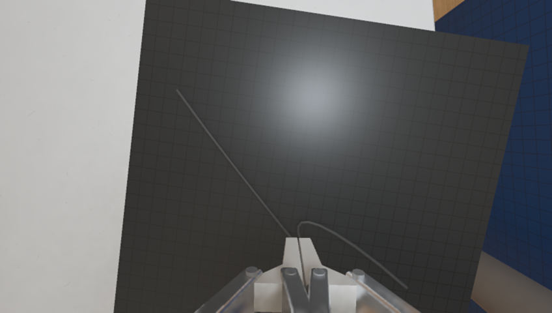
| 3D distance between the spot at 131,272 and the spot at 32,30 | 25.6 cm |
| the spot at 187,240 range from camera | 26.0 cm |
| nearest pick (the spot at 121,74, the spot at 547,8) | the spot at 121,74 |
| sensor-to-spot at 82,255 distance | 26.5 cm |
